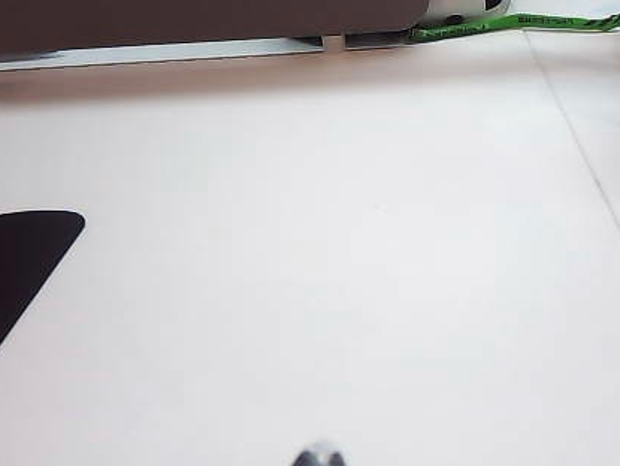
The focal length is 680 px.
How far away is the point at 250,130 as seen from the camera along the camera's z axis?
21.83 inches

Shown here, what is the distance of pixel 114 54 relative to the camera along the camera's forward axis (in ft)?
2.51

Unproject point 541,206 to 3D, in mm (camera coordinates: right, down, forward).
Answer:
(143, -16, 408)

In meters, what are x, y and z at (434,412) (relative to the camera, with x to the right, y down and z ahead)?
(0.053, 0.076, 0.290)

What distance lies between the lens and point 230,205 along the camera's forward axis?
0.46m

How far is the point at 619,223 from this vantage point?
1.260ft

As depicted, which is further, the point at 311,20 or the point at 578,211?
the point at 311,20

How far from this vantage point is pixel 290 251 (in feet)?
1.32

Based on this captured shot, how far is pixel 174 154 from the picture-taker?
533 mm

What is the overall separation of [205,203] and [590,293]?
0.829 ft

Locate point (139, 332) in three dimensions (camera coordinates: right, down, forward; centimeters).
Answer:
(-8.6, 5.0, 36.2)

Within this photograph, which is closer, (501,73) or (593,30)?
(501,73)

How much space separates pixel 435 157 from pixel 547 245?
12.9 centimetres

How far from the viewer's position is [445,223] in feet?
1.34

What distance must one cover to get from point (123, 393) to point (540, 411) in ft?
0.61

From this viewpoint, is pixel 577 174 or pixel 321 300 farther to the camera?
pixel 577 174

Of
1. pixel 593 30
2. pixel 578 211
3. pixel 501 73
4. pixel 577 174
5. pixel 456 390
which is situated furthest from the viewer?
pixel 593 30

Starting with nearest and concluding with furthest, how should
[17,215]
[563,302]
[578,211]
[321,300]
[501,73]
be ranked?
[563,302] < [321,300] < [578,211] < [17,215] < [501,73]

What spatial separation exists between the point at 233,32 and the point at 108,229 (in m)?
0.32

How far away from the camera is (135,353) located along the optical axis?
1.146 feet

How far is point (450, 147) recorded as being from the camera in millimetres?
490

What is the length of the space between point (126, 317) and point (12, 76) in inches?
18.43

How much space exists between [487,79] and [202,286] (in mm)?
339
